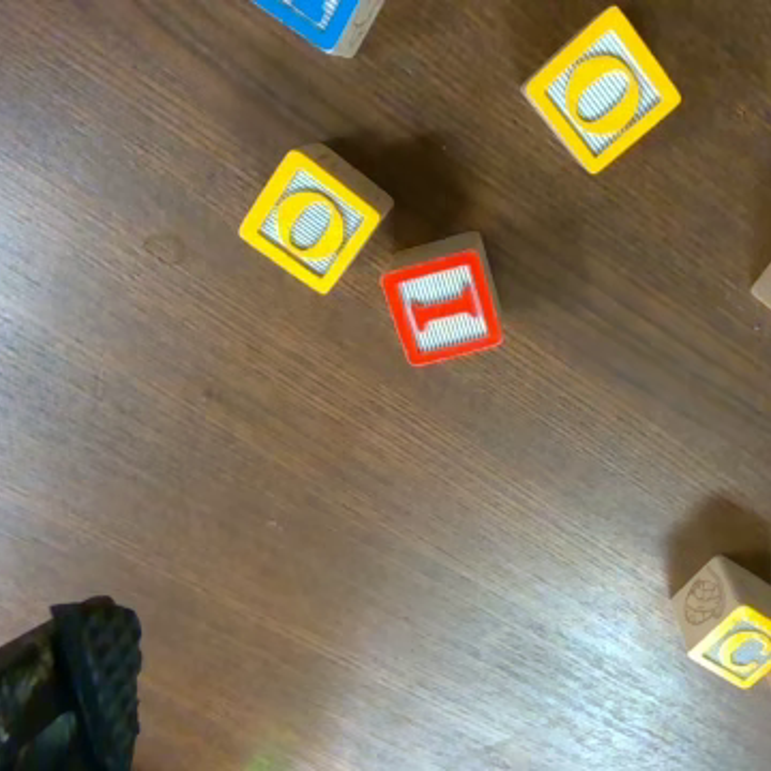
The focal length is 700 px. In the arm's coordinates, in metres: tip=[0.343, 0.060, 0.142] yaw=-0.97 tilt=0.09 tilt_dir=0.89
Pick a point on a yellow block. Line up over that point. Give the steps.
Yellow block: at (305, 195)
Where the gripper would land: (489, 352)
Offset right in the image: about -0.052 m
Offset up in the image: about 0.045 m
Image right, in the arm's axes = (cos(yaw), sin(yaw)) = (cos(-0.97), sin(-0.97)) = (0.565, -0.825)
Image up, in the arm's axes = (-sin(yaw), cos(yaw)) = (0.825, 0.565)
Move = offset right * image right + offset up * image up = -0.052 * (0.565, -0.825) + 0.045 * (0.825, 0.565) = (0.008, 0.068) m
Goal = tip + move = (0.343, 0.060) + (0.008, 0.068) = (0.351, 0.128) m
Length of the move = sqrt(0.008^2 + 0.068^2) = 0.068 m
Already lined up (within 0.02 m)? 0.068 >= 0.02, so no
